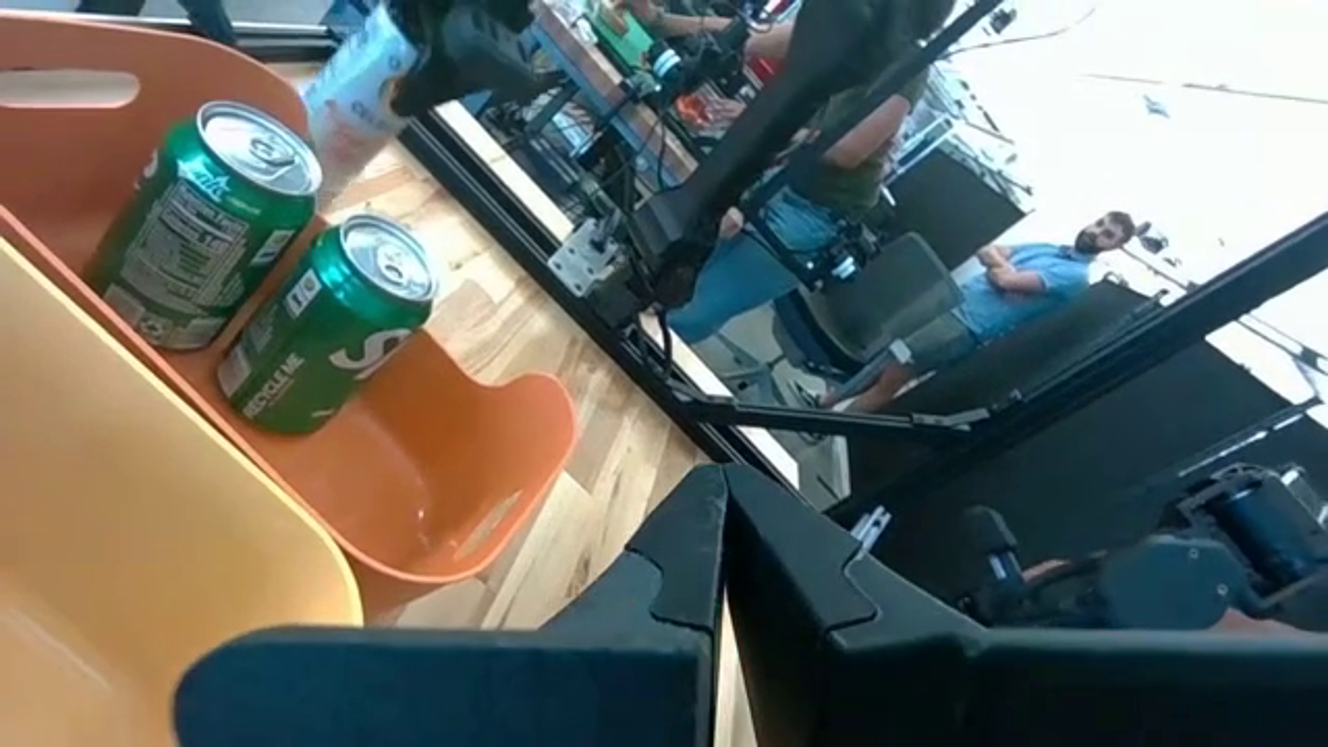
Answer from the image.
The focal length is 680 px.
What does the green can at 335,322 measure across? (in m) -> Just about 0.058 metres.
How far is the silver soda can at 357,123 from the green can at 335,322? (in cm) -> The distance is about 18.3 centimetres.
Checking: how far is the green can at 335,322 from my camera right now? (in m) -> 0.316 metres or so.
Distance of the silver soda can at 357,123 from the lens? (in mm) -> 429 millimetres from the camera.
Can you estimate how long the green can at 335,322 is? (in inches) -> close to 5.0 inches
